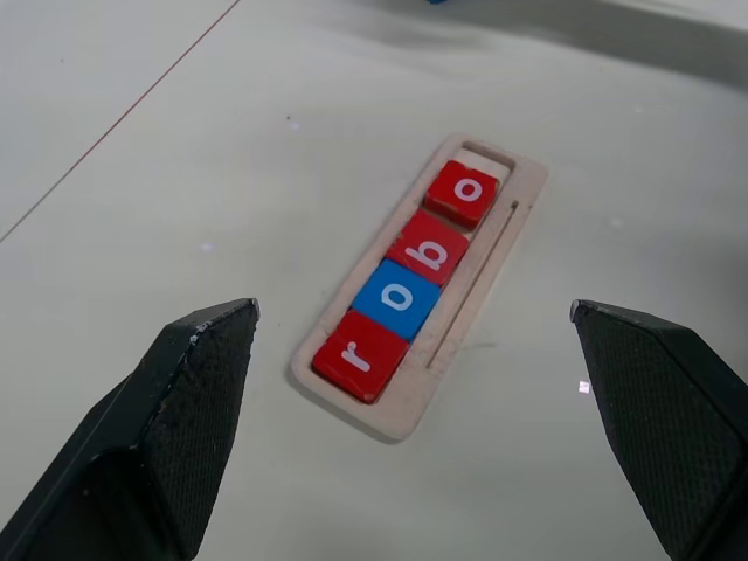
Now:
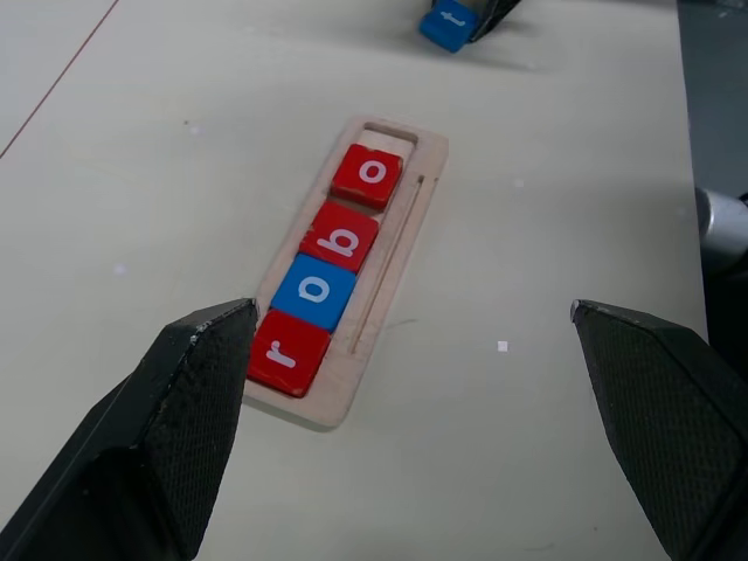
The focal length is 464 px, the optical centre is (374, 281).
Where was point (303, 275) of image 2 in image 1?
[387, 281]
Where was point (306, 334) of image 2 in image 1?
[384, 341]
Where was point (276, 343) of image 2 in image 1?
[353, 344]
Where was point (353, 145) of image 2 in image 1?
[451, 161]
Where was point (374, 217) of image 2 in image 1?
[464, 235]
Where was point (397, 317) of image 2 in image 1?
[477, 339]
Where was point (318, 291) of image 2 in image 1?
[401, 299]
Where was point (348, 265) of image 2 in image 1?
[434, 279]
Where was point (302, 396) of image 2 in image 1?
[371, 403]
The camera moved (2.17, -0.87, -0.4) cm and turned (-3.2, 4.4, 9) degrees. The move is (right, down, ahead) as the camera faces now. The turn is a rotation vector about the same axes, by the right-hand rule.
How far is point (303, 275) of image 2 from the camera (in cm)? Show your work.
Match in image 1: (387, 281)
Lens distortion: small
With the camera's turn undone = (387, 281) rotated by (3.2, -4.4, -9) degrees = (349, 256)
Parallax in x = 349 - 303 = 46 px
Pixels from centre = 349 - 374 = -25 px
Depth = (focal length * move right - pixels from centre * move ahead) / parallax = (464 * 2.17 - (-25) * (-0.4)) / 46 = (1006.88 - 10) / 46 = 996.88 / 46 = 21.7 cm
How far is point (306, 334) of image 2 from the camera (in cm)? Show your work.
Match in image 1: (384, 341)
Lens distortion: small
With the camera's turn undone = (384, 341) rotated by (3.2, -4.4, -9) degrees = (356, 315)
Parallax in x = 356 - 306 = 50 px
Pixels from centre = 356 - 374 = -18 px
Depth = (focal length * move right - pixels from centre * move ahead) / parallax = (464 * 2.17 - (-18) * (-0.4)) / 50 = (1006.88 - 7.2) / 50 = 999.68 / 50 = 20.0 cm
